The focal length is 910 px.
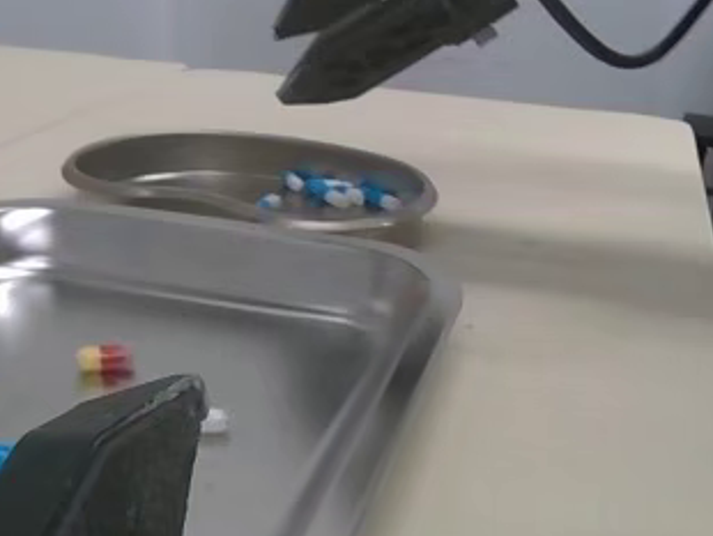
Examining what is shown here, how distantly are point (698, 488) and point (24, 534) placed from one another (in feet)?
0.760

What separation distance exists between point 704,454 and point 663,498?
0.032m

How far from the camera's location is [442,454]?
0.265 metres

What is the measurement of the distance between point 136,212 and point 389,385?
6.21 inches

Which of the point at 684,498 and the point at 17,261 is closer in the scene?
the point at 684,498

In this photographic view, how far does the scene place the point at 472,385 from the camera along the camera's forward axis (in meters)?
0.303

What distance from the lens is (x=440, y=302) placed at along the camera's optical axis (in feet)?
1.025

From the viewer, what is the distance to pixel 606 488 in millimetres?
253

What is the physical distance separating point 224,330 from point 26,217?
102 millimetres

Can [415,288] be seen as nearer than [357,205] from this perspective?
Yes

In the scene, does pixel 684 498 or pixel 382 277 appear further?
pixel 382 277

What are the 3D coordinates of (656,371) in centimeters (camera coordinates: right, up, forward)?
(10.9, -3.8, 31.9)

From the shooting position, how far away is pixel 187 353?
0.320m

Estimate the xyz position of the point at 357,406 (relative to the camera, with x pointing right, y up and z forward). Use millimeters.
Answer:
(1, -44, 291)

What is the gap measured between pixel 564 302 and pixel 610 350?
41 millimetres

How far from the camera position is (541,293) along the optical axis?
374 mm

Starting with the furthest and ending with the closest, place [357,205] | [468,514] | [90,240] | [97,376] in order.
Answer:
1. [357,205]
2. [90,240]
3. [97,376]
4. [468,514]

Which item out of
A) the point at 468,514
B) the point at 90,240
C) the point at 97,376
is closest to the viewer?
the point at 468,514

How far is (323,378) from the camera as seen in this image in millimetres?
308

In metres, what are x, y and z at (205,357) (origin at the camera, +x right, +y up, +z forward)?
(-0.051, -0.031, 0.317)

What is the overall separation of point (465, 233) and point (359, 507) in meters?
0.234

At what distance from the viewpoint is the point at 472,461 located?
0.262 metres

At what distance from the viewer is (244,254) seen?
0.361 m
